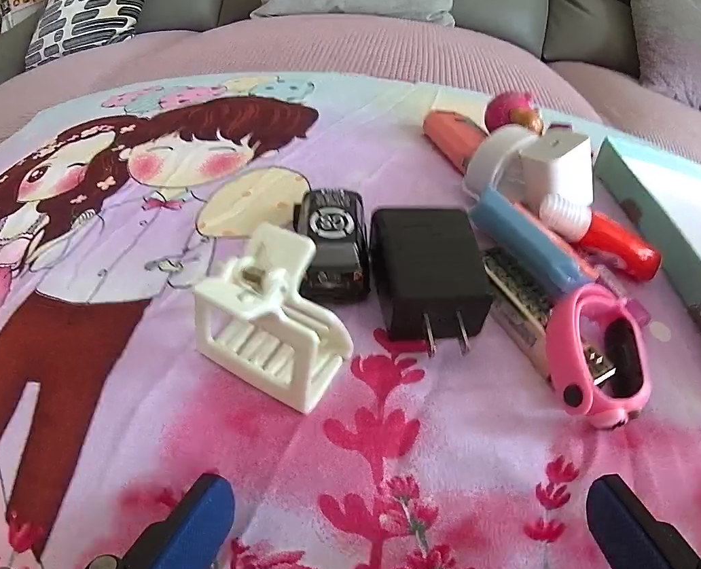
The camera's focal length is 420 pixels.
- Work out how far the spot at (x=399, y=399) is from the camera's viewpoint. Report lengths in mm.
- About 137 millimetres.
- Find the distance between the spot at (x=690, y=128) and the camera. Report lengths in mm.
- I'd say 479 millimetres.
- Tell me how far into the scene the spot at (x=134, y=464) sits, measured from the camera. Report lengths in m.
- It's 0.116 metres away.
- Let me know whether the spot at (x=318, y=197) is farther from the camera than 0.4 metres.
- No.
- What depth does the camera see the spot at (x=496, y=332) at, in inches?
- Estimated at 6.4 inches.
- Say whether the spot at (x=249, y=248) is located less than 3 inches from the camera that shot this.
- No.
